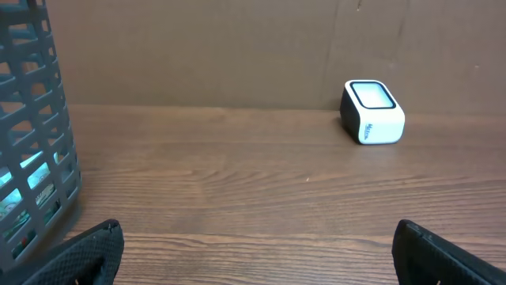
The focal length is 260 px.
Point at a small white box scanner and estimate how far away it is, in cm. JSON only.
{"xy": [371, 112], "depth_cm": 46.9}
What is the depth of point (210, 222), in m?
0.32
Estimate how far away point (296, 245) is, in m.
0.29
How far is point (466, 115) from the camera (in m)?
0.62
